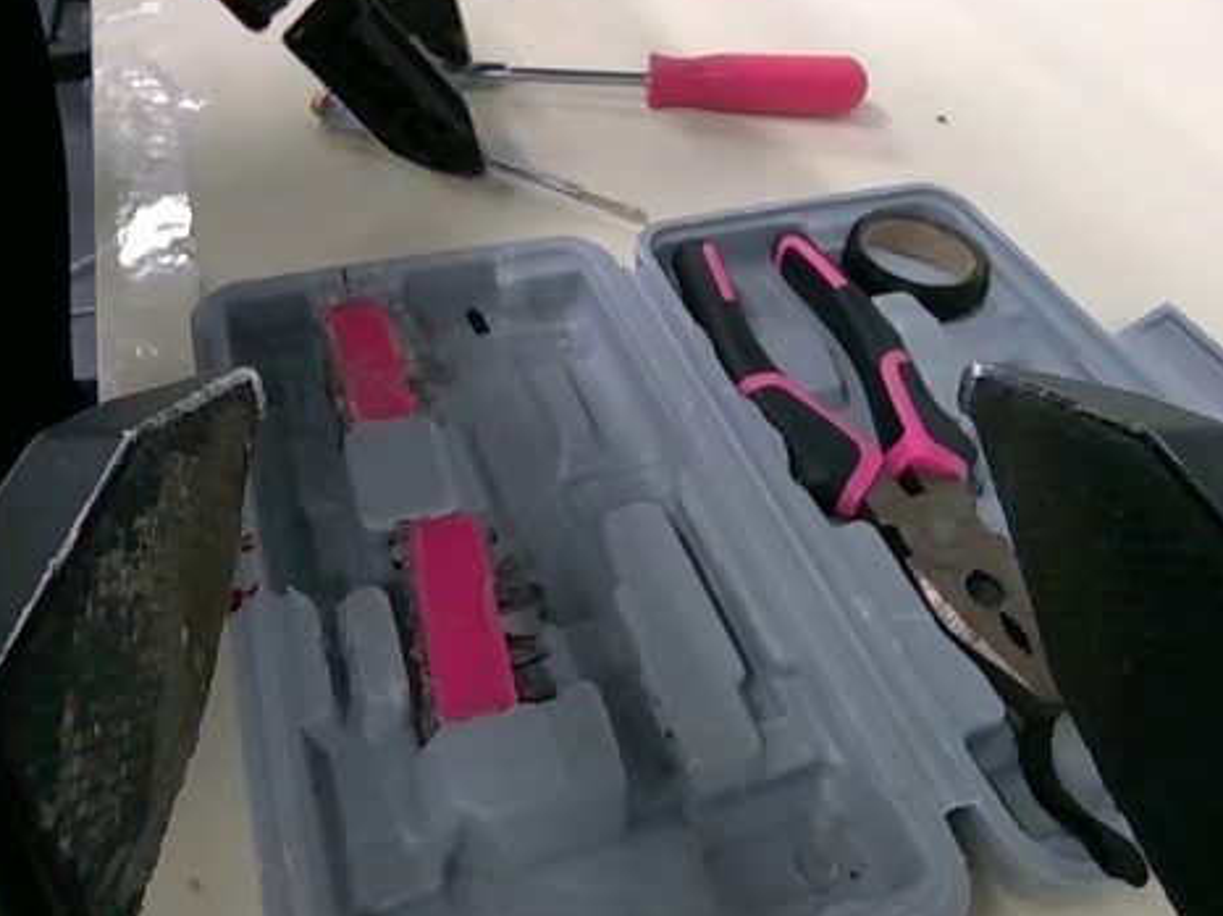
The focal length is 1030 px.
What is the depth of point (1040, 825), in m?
0.19
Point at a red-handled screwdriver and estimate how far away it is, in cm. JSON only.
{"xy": [709, 82], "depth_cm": 38.2}
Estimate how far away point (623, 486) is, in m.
0.25
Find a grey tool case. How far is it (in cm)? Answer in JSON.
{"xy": [762, 772], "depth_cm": 19.7}
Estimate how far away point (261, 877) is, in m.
0.18
